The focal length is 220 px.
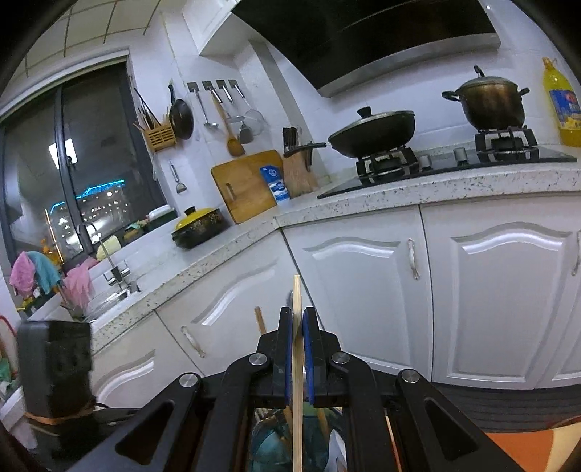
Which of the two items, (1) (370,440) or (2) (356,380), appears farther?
(2) (356,380)

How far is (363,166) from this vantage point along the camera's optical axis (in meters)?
0.743

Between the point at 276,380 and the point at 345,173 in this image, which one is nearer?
the point at 276,380

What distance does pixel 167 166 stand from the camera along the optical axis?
950 mm

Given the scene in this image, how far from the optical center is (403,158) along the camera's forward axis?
0.662 m

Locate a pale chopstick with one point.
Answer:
(297, 363)

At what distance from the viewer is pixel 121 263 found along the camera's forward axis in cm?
72.9

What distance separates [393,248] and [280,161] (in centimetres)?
79.5

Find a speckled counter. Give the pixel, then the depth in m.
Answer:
(399, 196), 0.412 m

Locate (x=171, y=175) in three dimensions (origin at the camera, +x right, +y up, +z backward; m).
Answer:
(-0.619, 0.417, -0.967)

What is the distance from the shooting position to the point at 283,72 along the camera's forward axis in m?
0.943

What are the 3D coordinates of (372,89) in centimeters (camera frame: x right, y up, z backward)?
(35.7, 75.2, -74.7)

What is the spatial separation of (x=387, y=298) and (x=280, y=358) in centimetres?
58.4

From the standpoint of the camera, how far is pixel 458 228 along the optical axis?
37.1cm

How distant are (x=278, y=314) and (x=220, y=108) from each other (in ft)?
3.176

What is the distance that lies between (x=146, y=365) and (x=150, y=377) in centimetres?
3.6

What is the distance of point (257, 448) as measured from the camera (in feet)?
0.570

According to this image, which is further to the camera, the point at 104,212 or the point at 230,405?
the point at 104,212

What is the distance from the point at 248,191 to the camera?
96.2 cm
